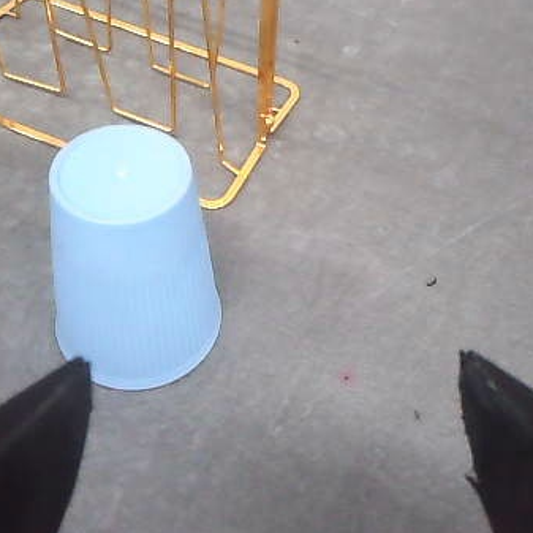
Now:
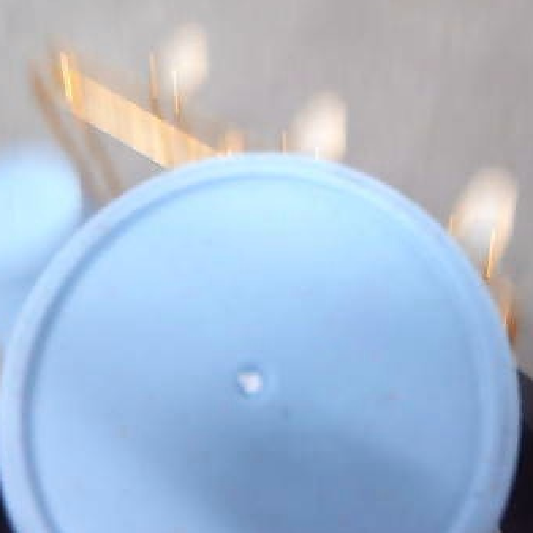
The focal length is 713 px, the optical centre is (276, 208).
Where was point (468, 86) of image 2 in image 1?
out of view
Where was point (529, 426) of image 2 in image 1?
on the gripper
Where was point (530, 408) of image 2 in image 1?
on the gripper
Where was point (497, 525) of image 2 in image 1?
on the gripper
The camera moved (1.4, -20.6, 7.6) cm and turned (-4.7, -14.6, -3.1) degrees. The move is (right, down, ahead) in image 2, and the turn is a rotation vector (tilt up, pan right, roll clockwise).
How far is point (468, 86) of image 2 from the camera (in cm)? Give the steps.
In image 1: out of view, so can't triangulate
Estimated depth ~ 51.6 cm
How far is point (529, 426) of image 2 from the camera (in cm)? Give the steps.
In image 1: it moves with the camera, so can't triangulate
Estimated depth ~ 8.9 cm
